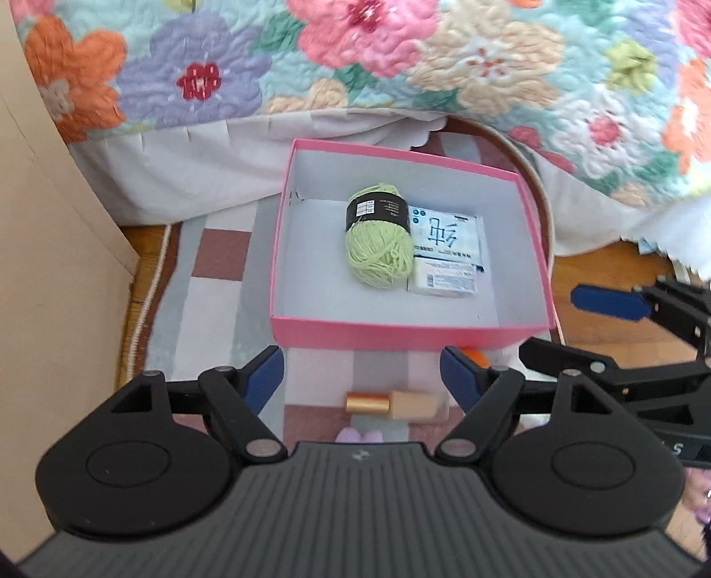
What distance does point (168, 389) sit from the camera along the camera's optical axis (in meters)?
0.08

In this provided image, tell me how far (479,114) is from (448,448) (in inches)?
15.16

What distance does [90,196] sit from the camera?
23.5cm

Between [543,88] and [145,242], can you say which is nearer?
[543,88]

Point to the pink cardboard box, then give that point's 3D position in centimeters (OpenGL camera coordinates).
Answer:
(400,331), at (3.7, -5.0, -28.6)

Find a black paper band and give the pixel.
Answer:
(379, 210)

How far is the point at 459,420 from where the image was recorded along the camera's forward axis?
345mm

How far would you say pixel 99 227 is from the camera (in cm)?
26.0

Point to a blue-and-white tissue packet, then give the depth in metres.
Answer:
[447, 236], 0.425 metres

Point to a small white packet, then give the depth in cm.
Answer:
(445,280), 39.2 cm

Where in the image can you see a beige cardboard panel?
(49,249)

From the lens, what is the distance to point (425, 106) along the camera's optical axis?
0.36 metres

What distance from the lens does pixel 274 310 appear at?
0.863 feet

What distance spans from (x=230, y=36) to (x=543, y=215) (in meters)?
0.45

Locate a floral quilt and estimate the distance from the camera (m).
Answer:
(400, 58), 0.292 m

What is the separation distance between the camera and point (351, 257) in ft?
1.14

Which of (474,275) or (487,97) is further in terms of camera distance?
(474,275)

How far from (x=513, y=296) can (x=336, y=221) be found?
0.24 m

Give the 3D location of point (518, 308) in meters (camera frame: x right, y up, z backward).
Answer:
(0.191, -0.041, -0.361)

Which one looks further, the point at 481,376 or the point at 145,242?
the point at 145,242

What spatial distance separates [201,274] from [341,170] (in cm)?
20.8

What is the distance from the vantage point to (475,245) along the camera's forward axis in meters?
0.43

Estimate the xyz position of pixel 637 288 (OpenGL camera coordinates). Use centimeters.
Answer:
(17.3, -0.9, -15.1)
